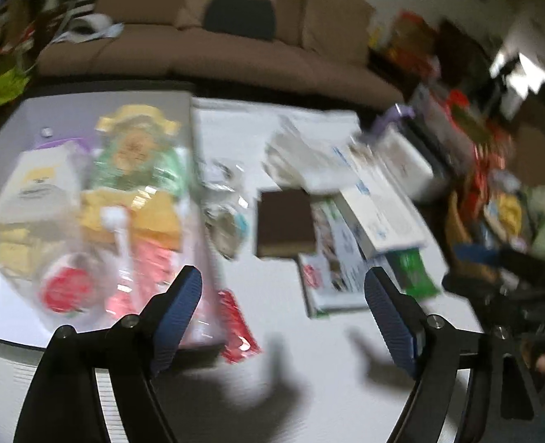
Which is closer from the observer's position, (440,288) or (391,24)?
(440,288)

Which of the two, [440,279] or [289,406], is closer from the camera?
[289,406]

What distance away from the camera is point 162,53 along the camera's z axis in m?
0.714

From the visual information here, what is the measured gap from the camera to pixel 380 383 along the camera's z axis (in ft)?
0.762

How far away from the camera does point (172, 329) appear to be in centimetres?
8.5

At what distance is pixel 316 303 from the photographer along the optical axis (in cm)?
25.6

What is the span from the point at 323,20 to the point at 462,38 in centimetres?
154.0

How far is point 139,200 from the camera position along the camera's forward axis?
0.236 metres

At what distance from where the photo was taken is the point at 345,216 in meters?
0.367

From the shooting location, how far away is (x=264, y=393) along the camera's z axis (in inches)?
8.01

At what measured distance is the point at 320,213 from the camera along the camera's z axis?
0.360 meters

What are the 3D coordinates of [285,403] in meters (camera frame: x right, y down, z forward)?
(0.011, 0.178, 0.201)

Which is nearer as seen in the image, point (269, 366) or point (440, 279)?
point (269, 366)

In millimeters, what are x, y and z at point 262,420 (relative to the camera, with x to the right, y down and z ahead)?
(-11, 187, 185)

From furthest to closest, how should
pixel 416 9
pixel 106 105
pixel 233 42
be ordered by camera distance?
1. pixel 416 9
2. pixel 233 42
3. pixel 106 105

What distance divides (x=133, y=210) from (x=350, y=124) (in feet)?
1.640

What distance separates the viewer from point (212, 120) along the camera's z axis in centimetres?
45.1

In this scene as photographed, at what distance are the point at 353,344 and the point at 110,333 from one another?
0.863ft

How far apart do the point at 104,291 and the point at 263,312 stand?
0.160 metres

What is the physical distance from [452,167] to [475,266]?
200mm

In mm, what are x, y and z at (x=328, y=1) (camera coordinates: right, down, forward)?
(323, -1303, 1064)

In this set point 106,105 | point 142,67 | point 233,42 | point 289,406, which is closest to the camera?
point 289,406

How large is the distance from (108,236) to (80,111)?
0.206 metres
